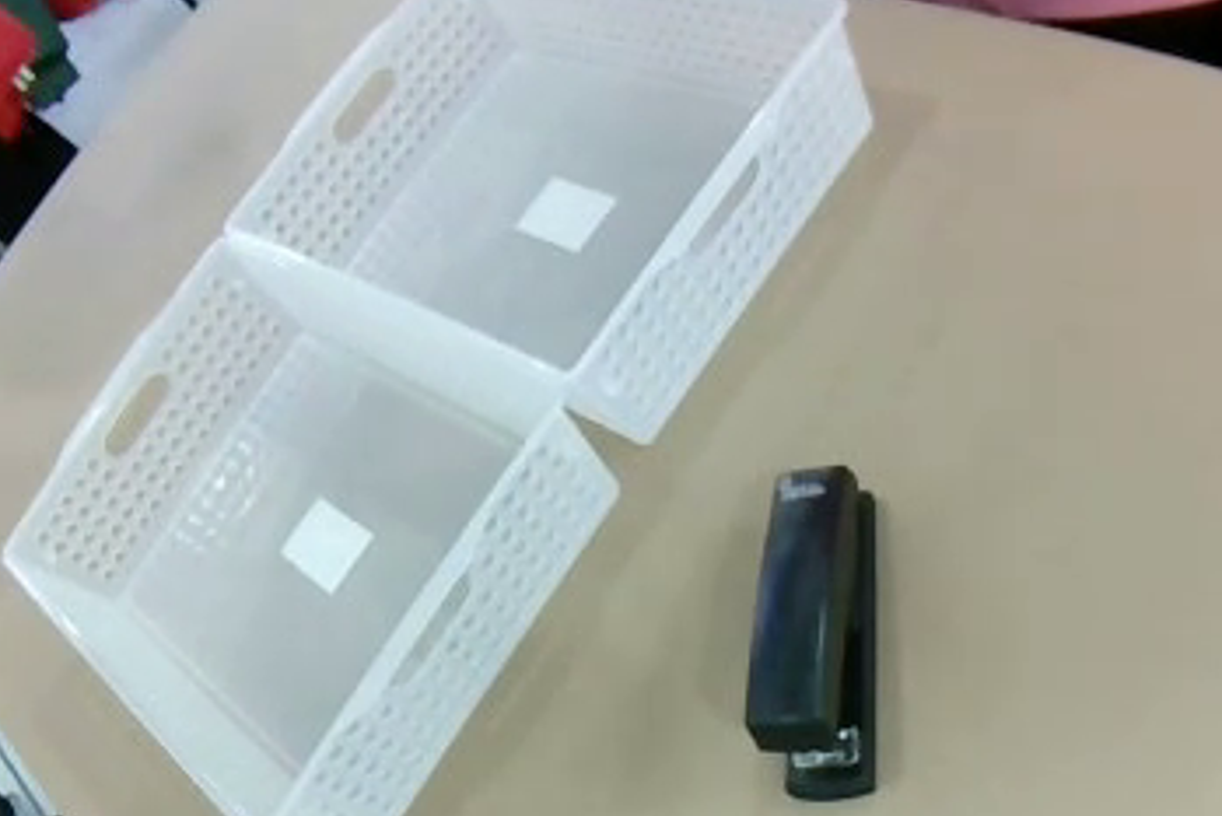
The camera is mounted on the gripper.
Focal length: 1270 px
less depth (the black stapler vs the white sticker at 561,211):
black stapler
